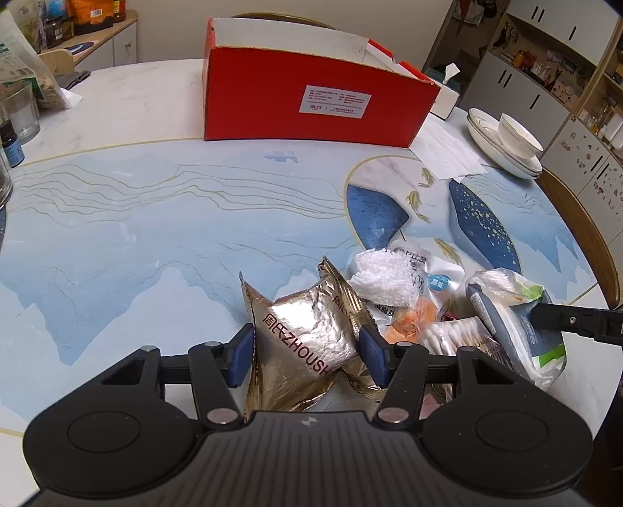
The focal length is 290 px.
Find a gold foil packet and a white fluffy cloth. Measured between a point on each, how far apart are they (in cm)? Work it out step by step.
Gold foil packet: pixel (303, 331), depth ≈ 13.7 cm
White fluffy cloth: pixel (381, 279), depth ≈ 20.3 cm
Gap across the image ≈ 5.8 cm
Depth gap = 20.3 − 13.7 = 6.6 cm
Distance = √(gap across the image² + depth gap²) = √(5.8² + 6.6²) = 8.8 cm
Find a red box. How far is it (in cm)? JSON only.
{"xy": [275, 80], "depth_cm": 24.8}
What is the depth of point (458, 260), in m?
0.273
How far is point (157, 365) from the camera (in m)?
0.081
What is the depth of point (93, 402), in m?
0.053
